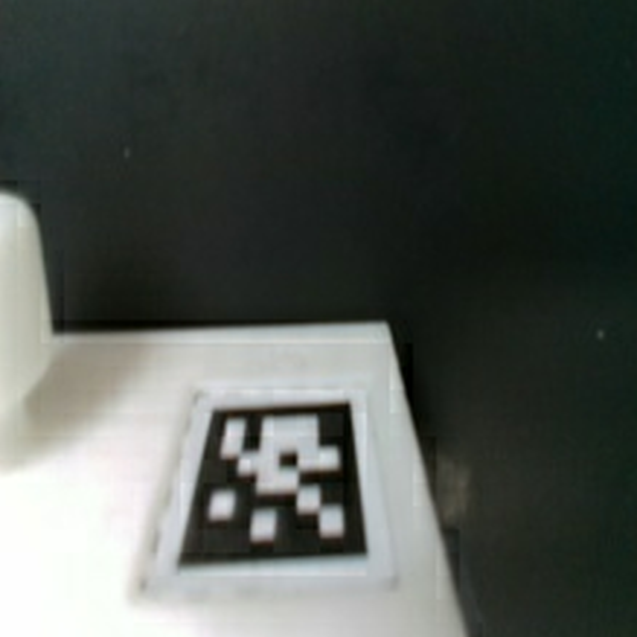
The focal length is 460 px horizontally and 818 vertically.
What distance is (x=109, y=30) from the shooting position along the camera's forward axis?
2.77 inches

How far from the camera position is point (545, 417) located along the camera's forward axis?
0.282ft

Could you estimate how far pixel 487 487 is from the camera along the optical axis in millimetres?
89

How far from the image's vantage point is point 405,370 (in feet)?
0.27

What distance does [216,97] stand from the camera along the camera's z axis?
0.07 meters

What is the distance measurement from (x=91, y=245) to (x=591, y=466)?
0.309 ft

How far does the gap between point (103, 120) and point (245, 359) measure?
0.03m

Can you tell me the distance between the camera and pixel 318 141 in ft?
0.24

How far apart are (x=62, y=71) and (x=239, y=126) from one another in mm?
27

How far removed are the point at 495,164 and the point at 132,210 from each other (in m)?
0.06

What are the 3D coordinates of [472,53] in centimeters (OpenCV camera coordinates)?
(2.4, -2.3, 7.2)

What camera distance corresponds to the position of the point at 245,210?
0.08 metres

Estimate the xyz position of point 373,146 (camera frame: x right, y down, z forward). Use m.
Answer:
(0.009, -0.016, 0.075)

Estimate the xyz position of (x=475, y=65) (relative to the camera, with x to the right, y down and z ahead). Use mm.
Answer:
(25, -23, 73)

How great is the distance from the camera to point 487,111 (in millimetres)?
74

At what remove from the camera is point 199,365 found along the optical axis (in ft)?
0.25

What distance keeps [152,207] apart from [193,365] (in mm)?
16

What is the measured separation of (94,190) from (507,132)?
0.221 ft
